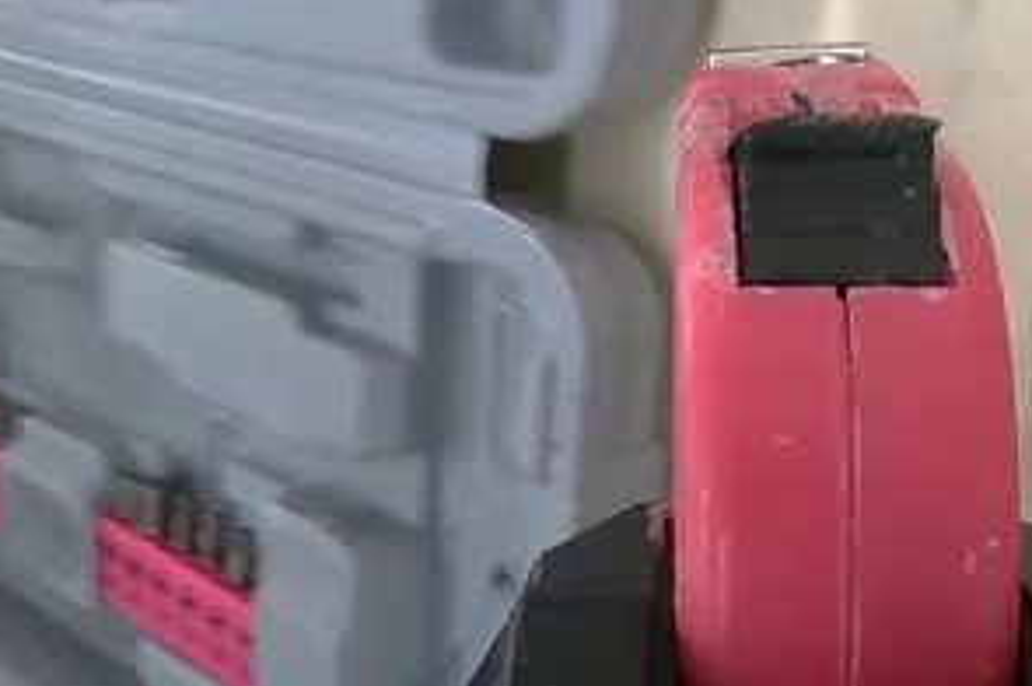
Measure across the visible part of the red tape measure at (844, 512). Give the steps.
Real size ≈ 1.8 cm
Opposite edges: (673, 512), (1019, 512)
Apparent size = 1019 - 673 = 346 px
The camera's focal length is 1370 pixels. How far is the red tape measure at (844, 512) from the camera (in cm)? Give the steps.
Depth = focal length · real size / apparent size = 1370 · 1.8 / 346 = 7.1 cm
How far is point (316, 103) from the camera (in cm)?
18.0
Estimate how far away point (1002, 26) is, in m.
0.143
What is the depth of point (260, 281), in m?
0.198
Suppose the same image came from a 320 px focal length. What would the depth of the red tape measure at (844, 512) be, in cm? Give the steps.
Depth = focal length · real size / apparent size = 320 · 1.8 / 346 = 1.7 cm
